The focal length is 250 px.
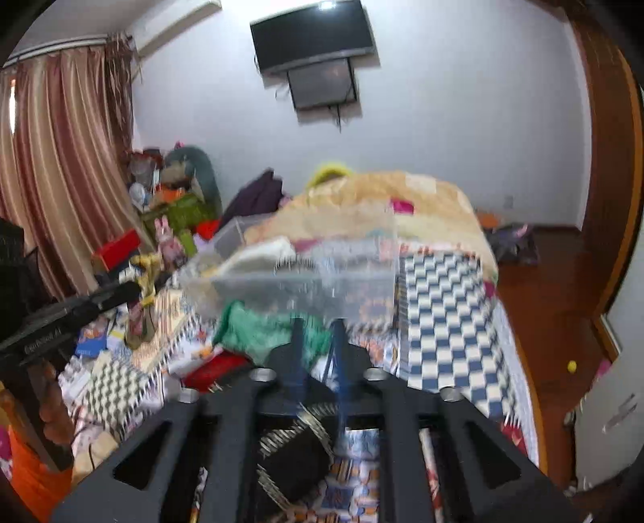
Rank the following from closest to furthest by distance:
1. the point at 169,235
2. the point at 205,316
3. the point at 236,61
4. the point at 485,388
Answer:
the point at 485,388 → the point at 205,316 → the point at 169,235 → the point at 236,61

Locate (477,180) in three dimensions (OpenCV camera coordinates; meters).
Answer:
(1.104, -0.585, 1.355)

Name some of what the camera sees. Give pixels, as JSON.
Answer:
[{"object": "red cloth", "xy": [211, 370]}]

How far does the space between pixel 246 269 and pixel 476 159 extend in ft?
5.50

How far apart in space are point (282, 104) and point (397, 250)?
1580 millimetres

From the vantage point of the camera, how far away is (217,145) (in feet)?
5.30

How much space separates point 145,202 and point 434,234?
1.92m

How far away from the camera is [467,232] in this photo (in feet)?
2.02

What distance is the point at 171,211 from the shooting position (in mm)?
1449

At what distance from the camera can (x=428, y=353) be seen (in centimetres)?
20.9

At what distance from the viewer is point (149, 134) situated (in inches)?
63.68

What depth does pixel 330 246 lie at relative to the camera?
376mm

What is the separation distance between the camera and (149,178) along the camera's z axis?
1599 mm

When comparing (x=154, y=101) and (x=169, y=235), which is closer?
(x=169, y=235)

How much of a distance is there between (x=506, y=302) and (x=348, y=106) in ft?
4.76

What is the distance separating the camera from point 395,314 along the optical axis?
10.33 inches

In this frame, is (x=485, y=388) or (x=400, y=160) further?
(x=400, y=160)

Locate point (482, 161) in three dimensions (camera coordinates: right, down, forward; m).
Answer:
(1.114, -0.702, 1.272)
